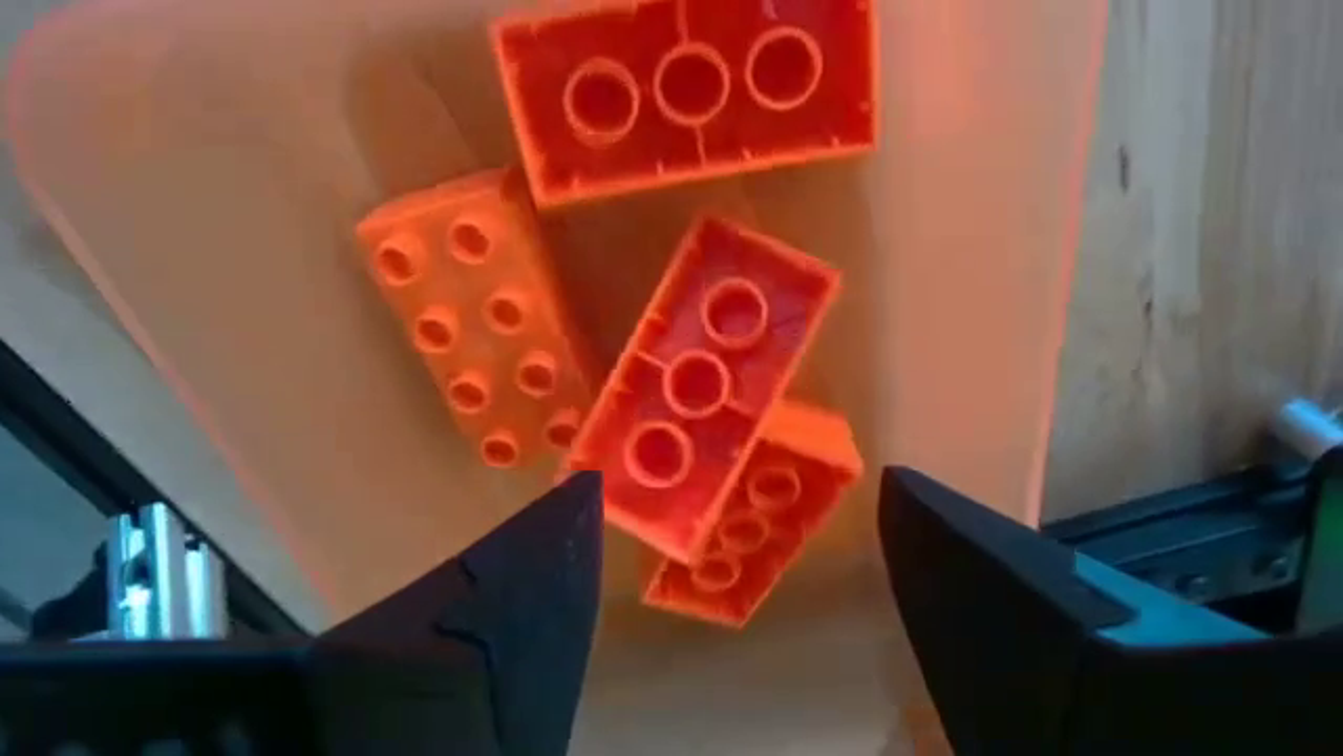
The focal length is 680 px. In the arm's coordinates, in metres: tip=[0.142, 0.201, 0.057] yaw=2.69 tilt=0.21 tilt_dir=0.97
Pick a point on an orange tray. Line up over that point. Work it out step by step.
Orange tray: pixel (275, 360)
Where the gripper would land: (741, 401)
Error right in the image ≈ -0.115 m
Error up in the image ≈ -0.012 m (measured parallel to the ground, though from here the point appears above the landing spot)
Image right, in the arm's axes = (cos(yaw), sin(yaw)) = (cos(2.69), sin(2.69)) = (-0.900, 0.436)
Image up, in the arm's axes = (-sin(yaw), cos(yaw)) = (-0.436, -0.900)
Move = error right * image right + error up * image up = -0.115 * (-0.900, 0.436) + (-0.012) * (-0.436, -0.900) = (0.109, -0.039) m
Goal = tip + move = (0.142, 0.201) + (0.109, -0.039) = (0.251, 0.162) m
Distance to move = sqrt(0.109^2 + (-0.039)^2) = 0.116 m
Lined up already (within 0.02 m)? 0.116 >= 0.02, so no
